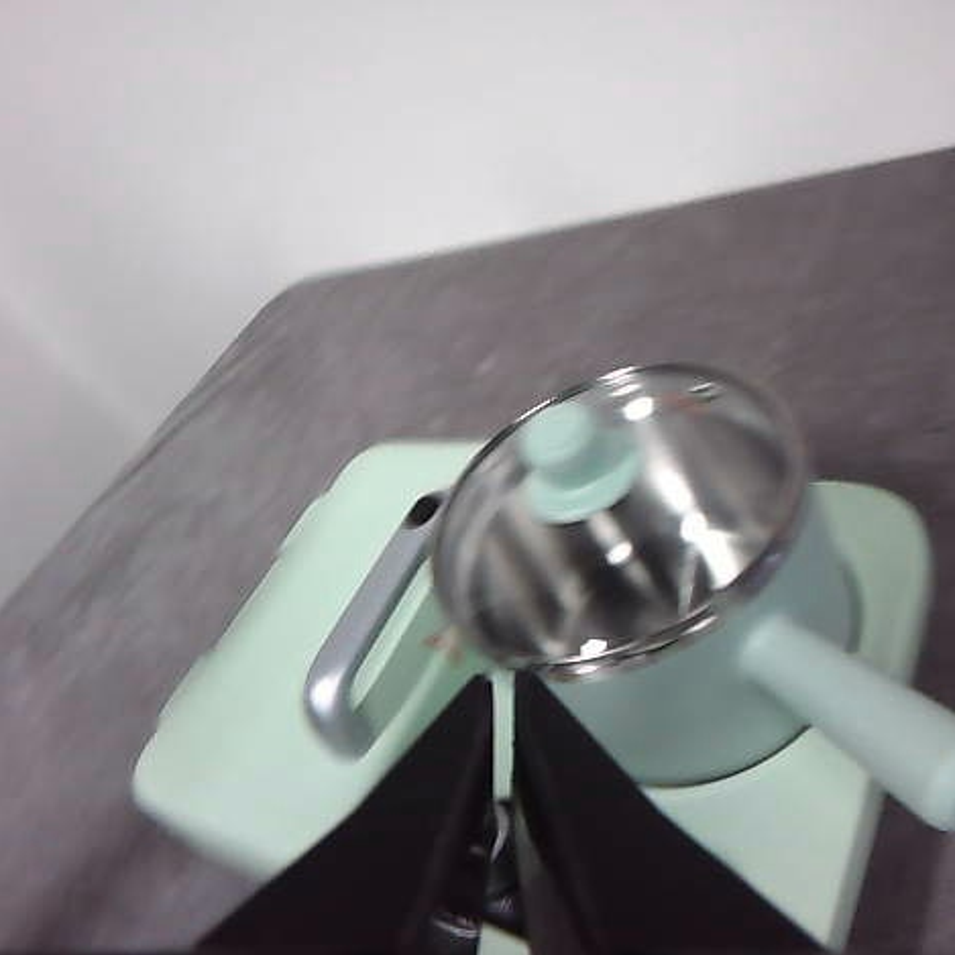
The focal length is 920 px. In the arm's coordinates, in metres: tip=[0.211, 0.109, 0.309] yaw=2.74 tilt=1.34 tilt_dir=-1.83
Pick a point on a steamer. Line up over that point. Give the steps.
Steamer: at (727, 642)
Spot straight below the gripper: below the image
Error right in the image: about 0.002 m
Error up in the image: about 0.140 m
Image right, in the arm's axes = (cos(yaw), sin(yaw)) = (cos(2.74), sin(2.74)) = (-0.920, 0.391)
Image up, in the arm's axes = (-sin(yaw), cos(yaw)) = (-0.391, -0.920)
Move = error right * image right + error up * image up = 0.002 * (-0.920, 0.391) + 0.140 * (-0.391, -0.920) = (-0.057, -0.128) m
New position = tip + move = (0.211, 0.109) + (-0.057, -0.128) = (0.154, -0.019) m
Distance to move = sqrt((-0.057)^2 + (-0.128)^2) = 0.140 m
Lined up before moving (within 0.02 m)? 0.140 >= 0.02, so no
